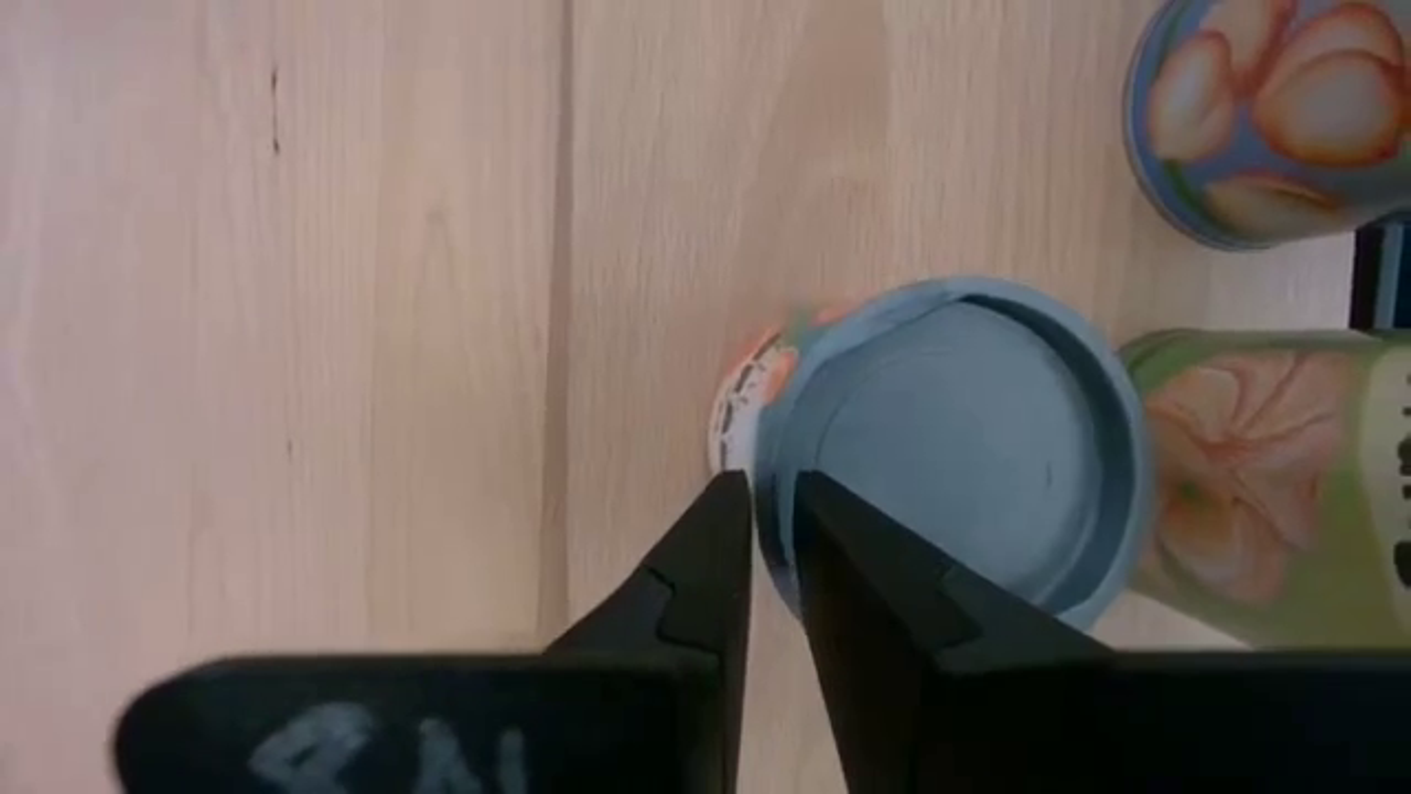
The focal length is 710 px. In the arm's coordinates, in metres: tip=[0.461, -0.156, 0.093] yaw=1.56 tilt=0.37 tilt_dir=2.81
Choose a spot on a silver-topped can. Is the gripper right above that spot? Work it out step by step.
Silver-topped can: at (1266, 109)
Going straight down, the gripper lands at: (698, 458)
Error right in the image ≈ 0.100 m
Error up in the image ≈ 0.075 m
Image right, in the arm's axes = (cos(yaw), sin(yaw)) = (cos(1.56), sin(1.56)) = (0.011, 1.000)
Image up, in the arm's axes = (-sin(yaw), cos(yaw)) = (-1.000, 0.011)
Move = error right · image right + error up · image up = 0.100 · (0.011, 1.000) + 0.075 · (-1.000, 0.011) = (-0.074, 0.101) m
Goal = tip + move = (0.461, -0.156) + (-0.074, 0.101) = (0.387, -0.055) m
Length of the move = √((-0.074)² + 0.101²) = 0.125 m
Lined up (within 0.02 m)? 0.125 ≥ 0.02, so no
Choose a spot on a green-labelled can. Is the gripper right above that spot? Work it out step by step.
Green-labelled can: at (1275, 559)
Going straight down, the gripper lands at: (698, 458)
Error right in the image ≈ 0.085 m
Error up in the image ≈ -0.008 m
Image right, in the arm's axes = (cos(yaw), sin(yaw)) = (cos(1.56), sin(1.56)) = (0.011, 1.000)
Image up, in the arm's axes = (-sin(yaw), cos(yaw)) = (-1.000, 0.011)
Move = error right · image right + error up · image up = 0.085 · (0.011, 1.000) + (-0.008) · (-1.000, 0.011) = (0.009, 0.085) m
Goal = tip + move = (0.461, -0.156) + (0.009, 0.085) = (0.470, -0.071) m
Length of the move = √(0.009² + 0.085²) = 0.085 m
Lined up (within 0.02 m)? 0.085 ≥ 0.02, so no
